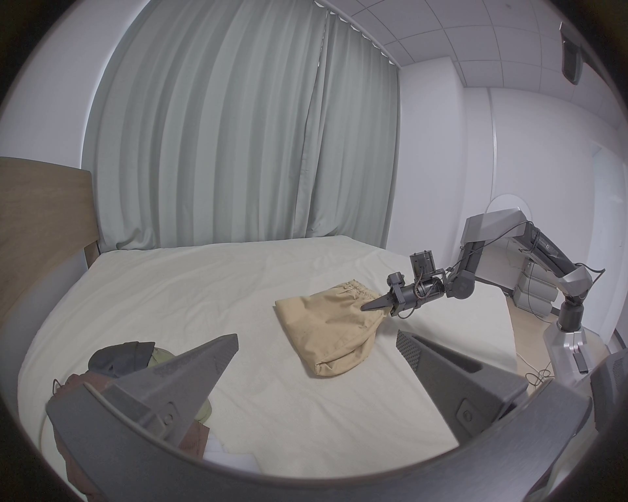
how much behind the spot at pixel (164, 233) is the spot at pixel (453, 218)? Along the optical axis, the spot at pixel (453, 218) is offset behind the spot at pixel (164, 233) by 87.3 centimeters.
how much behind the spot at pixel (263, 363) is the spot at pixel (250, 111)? Along the optical axis, the spot at pixel (250, 111) is offset behind the spot at pixel (263, 363) by 58.8 centimeters.
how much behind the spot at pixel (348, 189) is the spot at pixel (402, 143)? Along the optical axis, the spot at pixel (402, 143) is offset behind the spot at pixel (348, 189) by 26.3 centimeters.
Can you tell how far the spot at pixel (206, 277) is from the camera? The camera's distance to the spot at pixel (206, 277) comes out to 58.1 centimeters.
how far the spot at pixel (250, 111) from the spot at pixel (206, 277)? The segment joining the spot at pixel (250, 111) and the spot at pixel (206, 277) has a length of 106.5 centimeters.
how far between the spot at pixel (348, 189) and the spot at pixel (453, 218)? Taking depth into account, the spot at pixel (348, 189) and the spot at pixel (453, 218) are 139.5 centimeters apart.
